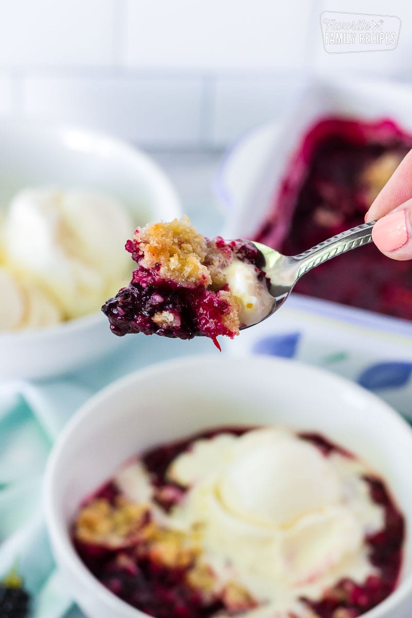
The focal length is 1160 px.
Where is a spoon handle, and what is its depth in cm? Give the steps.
Location: (334, 247)
Edge pixels: (298, 265), (375, 222)
Size in the image = √((375 - 298)² + (265 - 222)²) = 88 px
True size ≈ 3.2 cm
Distance from the camera = focal length · true size / size in the image = 1160 · 3.2 / 88 = 42.2 cm
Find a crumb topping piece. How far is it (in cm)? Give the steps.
Location: (174, 251)
Edge pixels: (139, 228), (211, 279)
Size in the image = √((211 - 139)² + (279 - 228)²) = 88 px
True size ≈ 3.1 cm
Distance from the camera = focal length · true size / size in the image = 1160 · 3.1 / 88 = 40.9 cm
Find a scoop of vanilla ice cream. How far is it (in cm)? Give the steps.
Location: (275, 512)
Edge pixels: (170, 467), (372, 567)
Size in the image = √((372 - 170)² + (567 - 467)²) = 225 px
True size ≈ 9.6 cm
Distance from the camera = focal length · true size / size in the image = 1160 · 9.6 / 225 = 49.5 cm
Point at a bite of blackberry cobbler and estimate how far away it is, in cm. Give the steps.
Location: (189, 285)
Edge pixels: (107, 301), (265, 282)
Size in the image = √((265 - 107)² + (301 - 282)²) = 159 px
True size ≈ 5.6 cm
Distance from the camera = focal length · true size / size in the image = 1160 · 5.6 / 159 = 40.9 cm
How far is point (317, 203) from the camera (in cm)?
66.6
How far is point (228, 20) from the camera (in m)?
0.710
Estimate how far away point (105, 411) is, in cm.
51.4
